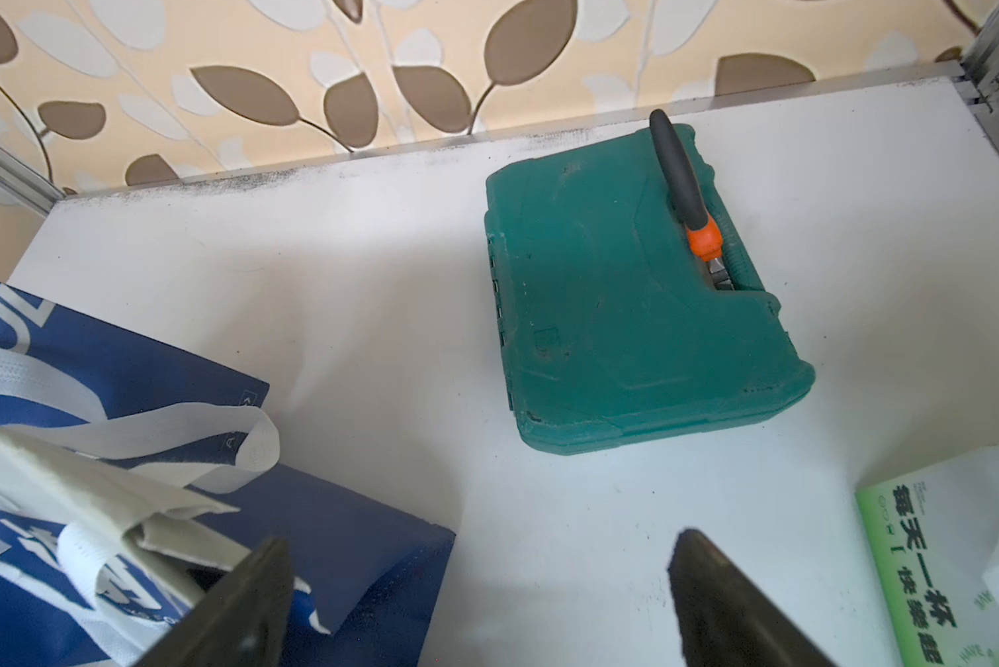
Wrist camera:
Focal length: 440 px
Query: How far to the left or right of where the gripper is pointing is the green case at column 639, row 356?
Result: 11.0cm to the right
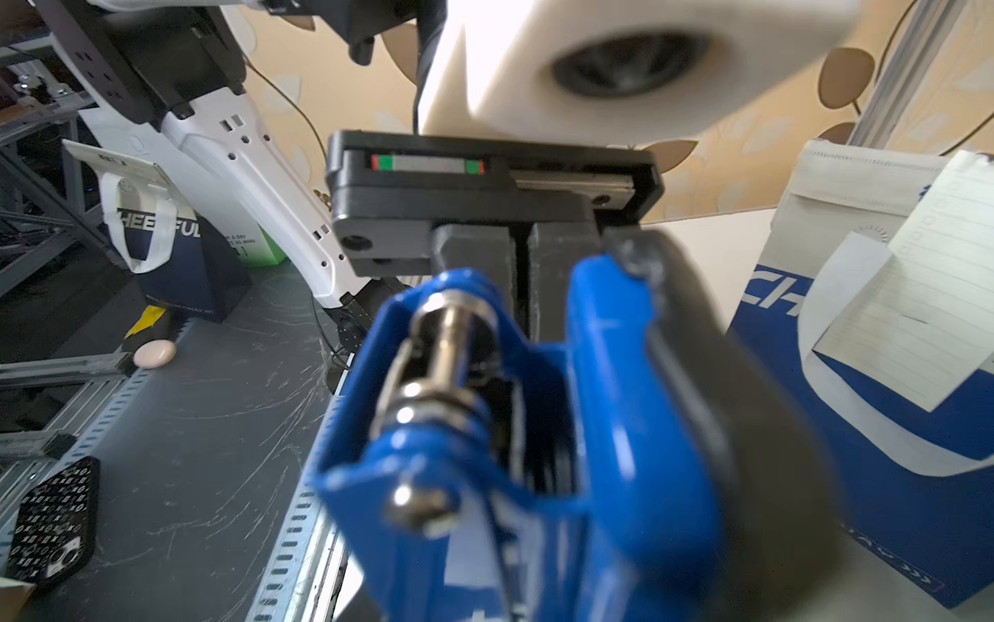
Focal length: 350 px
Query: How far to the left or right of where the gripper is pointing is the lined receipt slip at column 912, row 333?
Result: 28.1cm to the right
